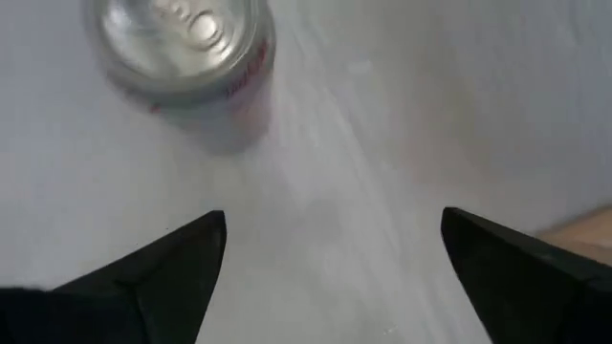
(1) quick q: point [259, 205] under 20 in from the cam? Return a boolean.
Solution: true
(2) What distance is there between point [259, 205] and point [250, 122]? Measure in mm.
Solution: 60
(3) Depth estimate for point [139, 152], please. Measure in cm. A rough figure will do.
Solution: 22
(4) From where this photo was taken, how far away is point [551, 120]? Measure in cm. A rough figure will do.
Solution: 26
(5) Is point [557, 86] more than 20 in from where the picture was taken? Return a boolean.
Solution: false
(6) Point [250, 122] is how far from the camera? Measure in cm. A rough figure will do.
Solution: 23
